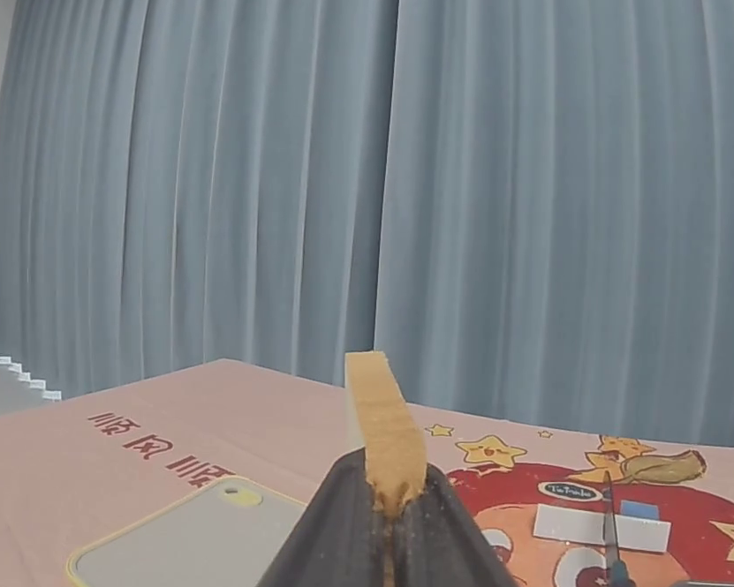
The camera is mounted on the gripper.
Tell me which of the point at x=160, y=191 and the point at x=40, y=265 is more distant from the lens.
The point at x=40, y=265.

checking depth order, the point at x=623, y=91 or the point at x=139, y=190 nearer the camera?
The point at x=623, y=91.

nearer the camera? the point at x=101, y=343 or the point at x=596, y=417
The point at x=596, y=417.

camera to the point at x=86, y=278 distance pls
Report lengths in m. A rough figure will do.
Around 2.0 m.

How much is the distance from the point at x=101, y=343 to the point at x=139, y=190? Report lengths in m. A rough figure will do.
Around 0.7 m.

